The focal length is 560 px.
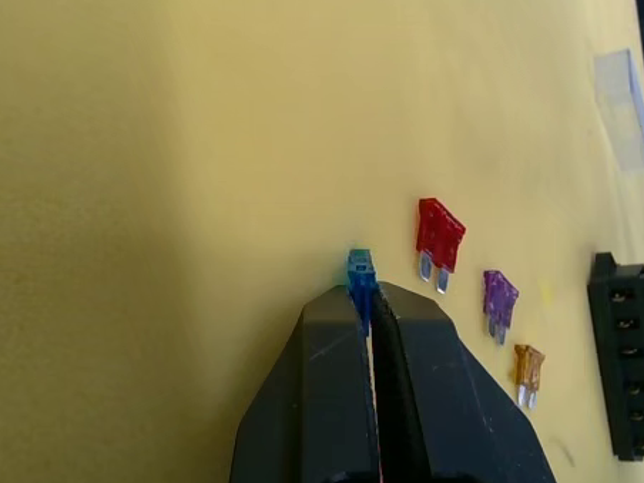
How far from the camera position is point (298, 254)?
10.1cm

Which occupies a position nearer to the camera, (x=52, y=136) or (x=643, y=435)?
(x=52, y=136)

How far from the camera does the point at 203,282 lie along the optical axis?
0.082m

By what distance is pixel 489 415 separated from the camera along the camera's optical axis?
6.6cm

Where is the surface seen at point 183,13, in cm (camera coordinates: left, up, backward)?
(2.2, 3.6, -8.8)

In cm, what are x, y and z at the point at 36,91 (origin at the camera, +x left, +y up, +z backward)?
(3.5, 1.8, -6.7)

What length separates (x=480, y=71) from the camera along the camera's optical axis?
196 mm

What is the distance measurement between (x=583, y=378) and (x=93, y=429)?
0.238 meters

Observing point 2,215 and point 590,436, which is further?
point 590,436

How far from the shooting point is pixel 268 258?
9.4cm

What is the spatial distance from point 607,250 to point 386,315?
293 mm

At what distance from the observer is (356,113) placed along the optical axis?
0.125m

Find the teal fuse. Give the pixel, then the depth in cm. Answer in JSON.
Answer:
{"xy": [361, 271], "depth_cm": 10.6}

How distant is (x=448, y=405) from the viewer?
6.4 cm

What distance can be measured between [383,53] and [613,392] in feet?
0.737

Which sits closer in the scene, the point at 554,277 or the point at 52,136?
the point at 52,136

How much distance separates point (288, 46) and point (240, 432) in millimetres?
73

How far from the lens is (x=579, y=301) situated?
0.262 m
